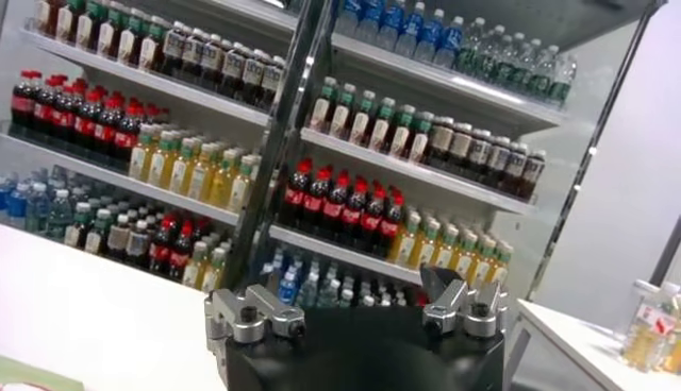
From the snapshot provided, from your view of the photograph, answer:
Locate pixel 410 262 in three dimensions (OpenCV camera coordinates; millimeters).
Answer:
(237, 228, 1274)

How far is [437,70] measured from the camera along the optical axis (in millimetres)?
1205

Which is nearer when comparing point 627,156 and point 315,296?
point 315,296

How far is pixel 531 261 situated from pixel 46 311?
1.264 meters

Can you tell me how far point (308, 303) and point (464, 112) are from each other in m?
0.968

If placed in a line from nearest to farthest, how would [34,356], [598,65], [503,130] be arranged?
[34,356] < [598,65] < [503,130]

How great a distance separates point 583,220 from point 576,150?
77.2 cm

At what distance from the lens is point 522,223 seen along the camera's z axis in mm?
1307

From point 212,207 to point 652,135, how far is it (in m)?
2.034

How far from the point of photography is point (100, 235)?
124.0 cm

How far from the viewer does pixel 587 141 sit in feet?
3.686

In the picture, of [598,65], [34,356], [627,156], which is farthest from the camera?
[627,156]

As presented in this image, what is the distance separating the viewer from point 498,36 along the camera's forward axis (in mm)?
1231

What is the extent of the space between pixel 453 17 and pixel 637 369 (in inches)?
46.47

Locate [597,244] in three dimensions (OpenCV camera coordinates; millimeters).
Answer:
(1277, 227, 1766)

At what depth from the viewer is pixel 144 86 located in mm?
1461

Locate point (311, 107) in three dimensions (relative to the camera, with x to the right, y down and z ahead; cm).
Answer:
(-11.4, -31.5, 120.6)

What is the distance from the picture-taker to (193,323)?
0.447m

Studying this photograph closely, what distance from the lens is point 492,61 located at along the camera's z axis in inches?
47.81

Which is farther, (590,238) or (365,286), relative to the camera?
(590,238)

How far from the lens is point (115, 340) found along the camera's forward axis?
37.7 cm

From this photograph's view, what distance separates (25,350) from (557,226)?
1.287 m

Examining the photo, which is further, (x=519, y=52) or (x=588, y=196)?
(x=588, y=196)
